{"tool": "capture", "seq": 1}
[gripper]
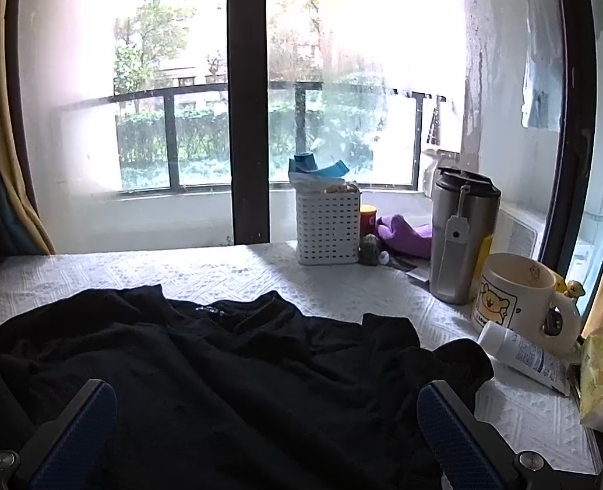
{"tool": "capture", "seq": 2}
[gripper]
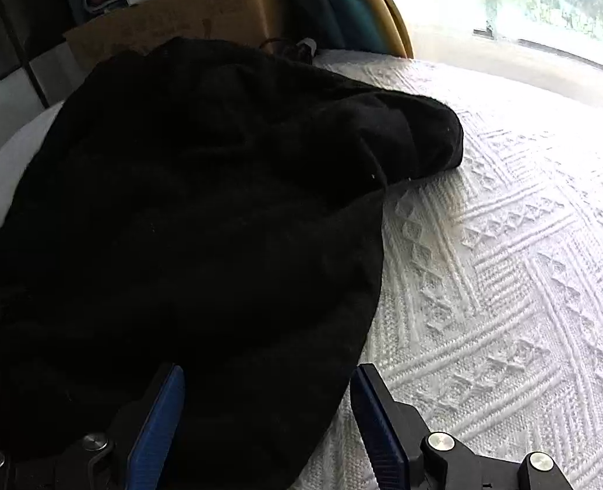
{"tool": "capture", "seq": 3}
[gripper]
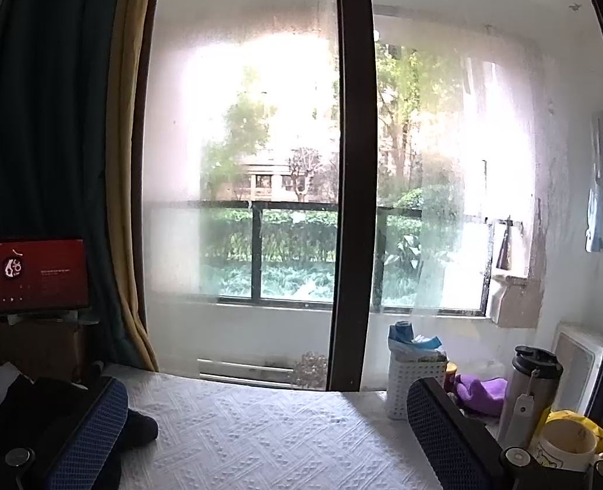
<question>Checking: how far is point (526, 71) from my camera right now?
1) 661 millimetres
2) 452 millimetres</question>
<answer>1) 661 millimetres</answer>
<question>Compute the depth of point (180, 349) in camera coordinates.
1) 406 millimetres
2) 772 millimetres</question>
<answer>2) 772 millimetres</answer>
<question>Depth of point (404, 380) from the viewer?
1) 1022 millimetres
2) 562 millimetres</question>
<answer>2) 562 millimetres</answer>
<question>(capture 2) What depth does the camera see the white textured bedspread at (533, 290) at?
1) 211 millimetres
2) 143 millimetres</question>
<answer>2) 143 millimetres</answer>
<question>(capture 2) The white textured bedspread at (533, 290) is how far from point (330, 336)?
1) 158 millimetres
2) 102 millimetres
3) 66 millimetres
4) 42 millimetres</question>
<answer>2) 102 millimetres</answer>
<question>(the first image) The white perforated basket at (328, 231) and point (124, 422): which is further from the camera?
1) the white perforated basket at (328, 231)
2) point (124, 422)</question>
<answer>1) the white perforated basket at (328, 231)</answer>
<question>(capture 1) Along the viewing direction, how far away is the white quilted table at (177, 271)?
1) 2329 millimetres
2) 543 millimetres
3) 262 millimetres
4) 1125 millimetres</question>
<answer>2) 543 millimetres</answer>
